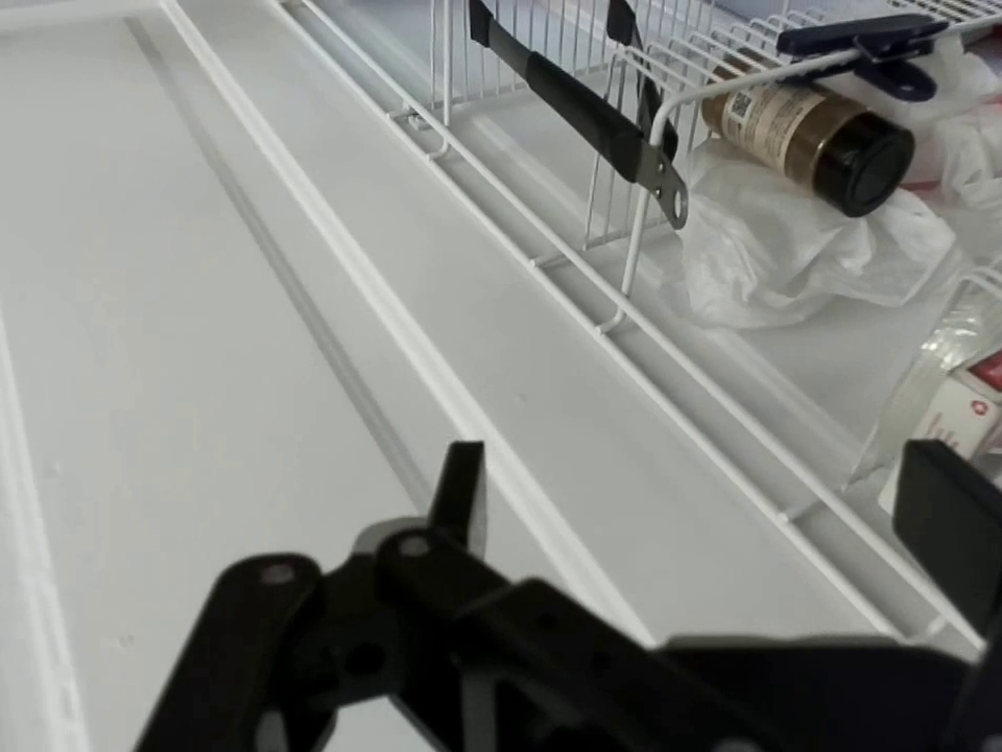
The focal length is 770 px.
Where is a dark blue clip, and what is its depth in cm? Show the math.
Location: (893, 38)
Opposite edges: (782, 32), (912, 57)
Size in the image = √((912 − 782)² + (57 − 32)²) = 132 px
Physical size ≈ 5.9 cm
Distance = focal length × physical size / size in the image = 770 × 5.9 / 132 = 34.4 cm
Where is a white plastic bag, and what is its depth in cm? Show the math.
Location: (782, 254)
Opposite edges: (686, 225), (919, 289)
Size in the image = √((919 − 686)² + (289 − 225)²) = 242 px
Physical size ≈ 11.6 cm
Distance = focal length × physical size / size in the image = 770 × 11.6 / 242 = 36.9 cm
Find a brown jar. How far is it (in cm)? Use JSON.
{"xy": [806, 128], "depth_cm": 35.4}
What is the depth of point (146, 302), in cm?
39.8
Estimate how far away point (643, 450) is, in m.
0.34
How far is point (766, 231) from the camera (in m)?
0.38
